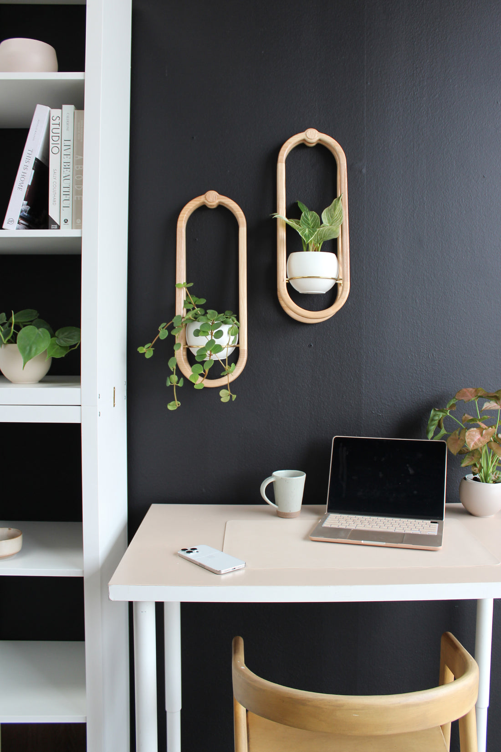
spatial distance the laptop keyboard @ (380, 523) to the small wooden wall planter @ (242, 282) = 0.69 meters
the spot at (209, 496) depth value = 1.84 meters
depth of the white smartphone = 1.45 meters
